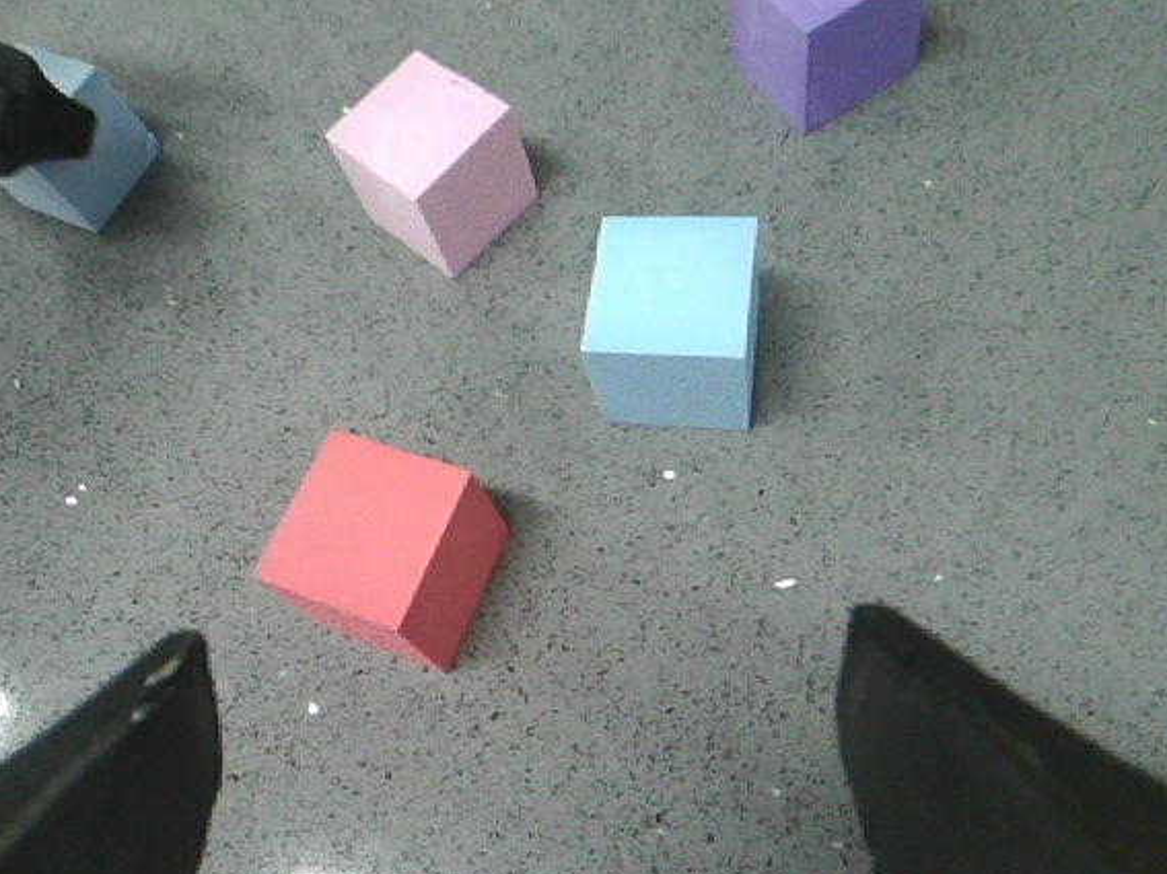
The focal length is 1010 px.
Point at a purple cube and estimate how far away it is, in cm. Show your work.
Position in the image: (824, 19)
Opposite edges: (733, 40), (918, 40)
Size in the image = 918 - 733 = 185 px
Actual size ≈ 8.0 cm
Depth = focal length * actual size / size in the image = 1010 * 8.0 / 185 = 43.7 cm
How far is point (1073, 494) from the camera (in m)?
0.368
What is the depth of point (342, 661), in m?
0.400
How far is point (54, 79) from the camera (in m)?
0.505
